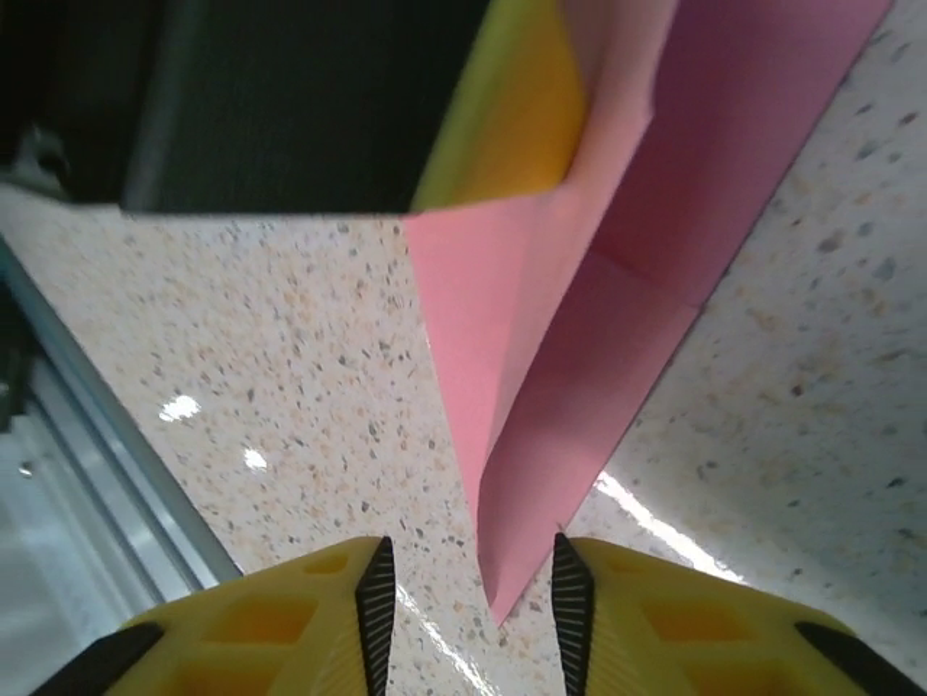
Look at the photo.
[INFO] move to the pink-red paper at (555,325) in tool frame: 19 millimetres to the right, 19 millimetres up and 54 millimetres forward
